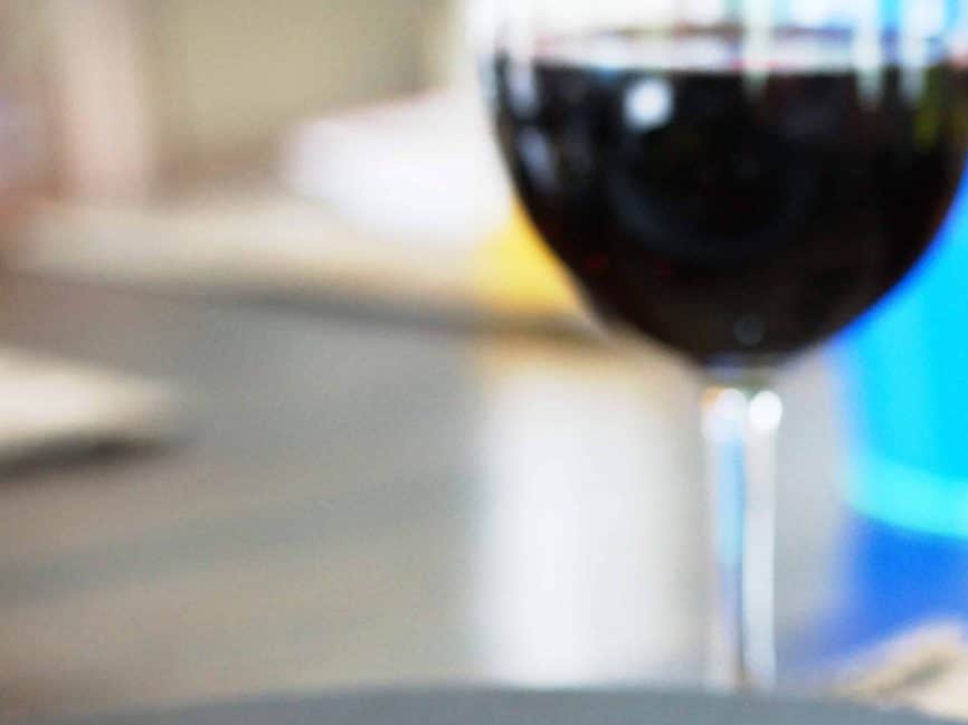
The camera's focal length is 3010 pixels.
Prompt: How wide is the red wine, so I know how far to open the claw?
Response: 0.073 m wide.

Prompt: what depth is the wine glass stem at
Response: The camera is 0.533 m from the wine glass stem.

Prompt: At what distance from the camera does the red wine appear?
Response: Roughly 0.491 m.

